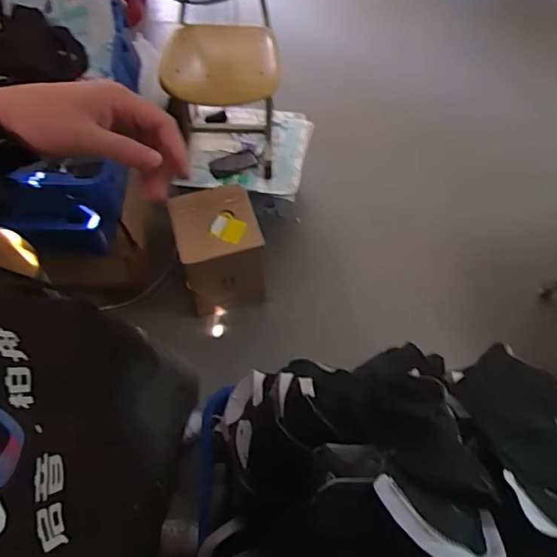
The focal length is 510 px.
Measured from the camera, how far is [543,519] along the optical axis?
2.222 ft

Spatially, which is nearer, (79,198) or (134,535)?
(134,535)

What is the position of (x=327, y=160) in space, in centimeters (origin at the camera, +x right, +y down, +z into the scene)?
(21.7, -51.7, 220.7)

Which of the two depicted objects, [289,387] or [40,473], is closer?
[40,473]

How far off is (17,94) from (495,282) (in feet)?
6.31

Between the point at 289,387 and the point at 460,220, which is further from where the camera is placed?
the point at 460,220

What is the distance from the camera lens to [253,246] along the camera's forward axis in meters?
1.51

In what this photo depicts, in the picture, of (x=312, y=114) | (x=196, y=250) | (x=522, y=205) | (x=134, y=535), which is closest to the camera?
(x=134, y=535)

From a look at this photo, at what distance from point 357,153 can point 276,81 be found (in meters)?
0.78

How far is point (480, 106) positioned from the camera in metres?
2.22

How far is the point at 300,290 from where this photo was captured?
2.18 meters

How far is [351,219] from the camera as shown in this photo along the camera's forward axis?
2191 mm

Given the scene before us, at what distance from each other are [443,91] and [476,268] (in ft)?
2.73

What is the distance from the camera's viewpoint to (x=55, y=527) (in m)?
0.43

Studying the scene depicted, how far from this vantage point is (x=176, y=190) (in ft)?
5.74

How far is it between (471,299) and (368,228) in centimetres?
51.8

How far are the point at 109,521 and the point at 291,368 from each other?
0.66 m

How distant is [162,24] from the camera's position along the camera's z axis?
2.53 meters

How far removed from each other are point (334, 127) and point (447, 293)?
2.878 feet

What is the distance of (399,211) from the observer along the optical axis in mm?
2173

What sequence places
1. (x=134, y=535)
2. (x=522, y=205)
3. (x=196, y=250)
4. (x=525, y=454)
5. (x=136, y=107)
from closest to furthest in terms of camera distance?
(x=136, y=107) → (x=134, y=535) → (x=525, y=454) → (x=196, y=250) → (x=522, y=205)

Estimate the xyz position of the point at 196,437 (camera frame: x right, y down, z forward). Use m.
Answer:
(-0.247, 0.483, 1.551)

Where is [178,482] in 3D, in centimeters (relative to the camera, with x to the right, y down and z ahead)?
(-29.6, 60.7, 152.3)
